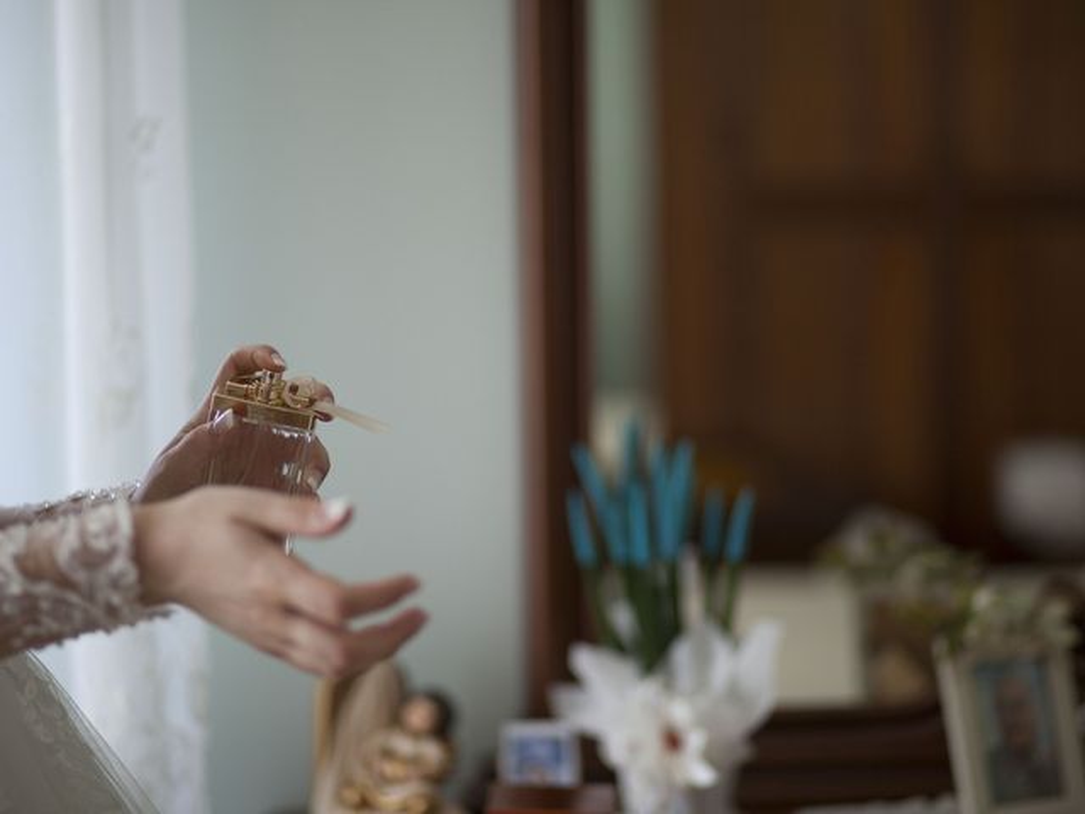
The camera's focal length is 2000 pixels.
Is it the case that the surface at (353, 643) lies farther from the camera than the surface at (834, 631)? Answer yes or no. no
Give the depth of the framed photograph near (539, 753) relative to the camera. around 1.75 m
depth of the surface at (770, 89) around 1.87 m
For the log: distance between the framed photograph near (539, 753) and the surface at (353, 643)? around 0.75 m
